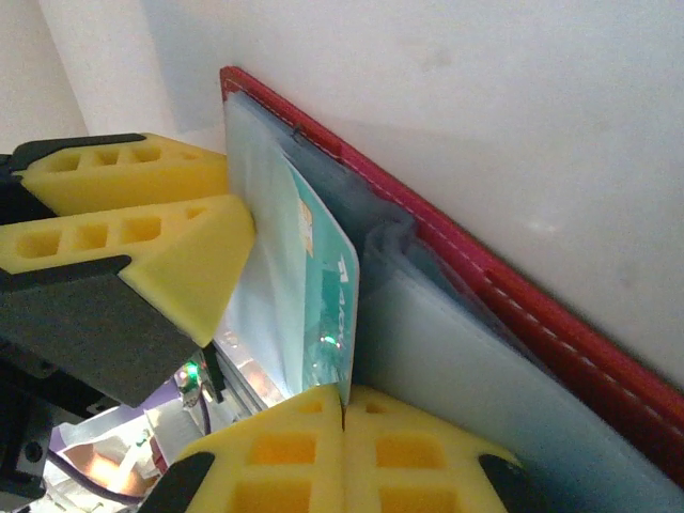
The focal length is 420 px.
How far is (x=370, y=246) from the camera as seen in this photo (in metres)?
0.076

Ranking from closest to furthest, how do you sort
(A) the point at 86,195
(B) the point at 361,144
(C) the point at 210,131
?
(B) the point at 361,144 → (A) the point at 86,195 → (C) the point at 210,131

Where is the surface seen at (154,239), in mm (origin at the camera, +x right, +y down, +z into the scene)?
(-46, -4, 104)

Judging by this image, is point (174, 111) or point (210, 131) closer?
point (210, 131)

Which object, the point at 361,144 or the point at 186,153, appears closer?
the point at 361,144

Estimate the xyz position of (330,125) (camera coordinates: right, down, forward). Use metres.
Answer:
(-0.002, -0.030, 0.095)

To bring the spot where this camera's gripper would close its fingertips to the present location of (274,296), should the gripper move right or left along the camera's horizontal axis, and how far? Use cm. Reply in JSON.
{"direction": "left", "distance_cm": 2.1}

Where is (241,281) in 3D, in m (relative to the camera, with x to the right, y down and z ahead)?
(-0.035, 0.009, 0.149)

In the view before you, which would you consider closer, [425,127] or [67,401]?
[425,127]

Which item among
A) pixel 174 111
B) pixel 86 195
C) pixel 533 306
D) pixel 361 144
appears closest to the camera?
pixel 533 306

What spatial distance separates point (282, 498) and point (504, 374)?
3.7 cm

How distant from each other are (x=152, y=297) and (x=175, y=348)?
21 mm

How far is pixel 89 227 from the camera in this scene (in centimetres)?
10.7

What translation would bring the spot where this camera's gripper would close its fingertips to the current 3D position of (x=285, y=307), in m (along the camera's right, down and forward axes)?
(-0.016, -0.020, 0.022)

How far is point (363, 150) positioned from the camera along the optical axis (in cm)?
8.8

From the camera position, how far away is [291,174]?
0.302 feet

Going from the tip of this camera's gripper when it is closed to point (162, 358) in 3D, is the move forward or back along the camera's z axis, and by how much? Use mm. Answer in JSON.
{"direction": "forward", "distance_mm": 24}

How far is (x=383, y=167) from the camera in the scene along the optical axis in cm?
8.5

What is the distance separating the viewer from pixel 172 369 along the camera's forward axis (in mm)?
122

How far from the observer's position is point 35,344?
10.0cm

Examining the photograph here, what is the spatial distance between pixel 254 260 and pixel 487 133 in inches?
3.42

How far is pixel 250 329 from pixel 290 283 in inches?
2.09

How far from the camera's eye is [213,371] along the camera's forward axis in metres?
0.349

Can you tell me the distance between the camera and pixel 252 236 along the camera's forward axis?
125 millimetres

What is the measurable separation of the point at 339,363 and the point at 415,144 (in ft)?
0.149

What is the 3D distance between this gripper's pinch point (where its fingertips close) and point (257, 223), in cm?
5.8

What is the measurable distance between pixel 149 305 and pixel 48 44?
22.98 inches
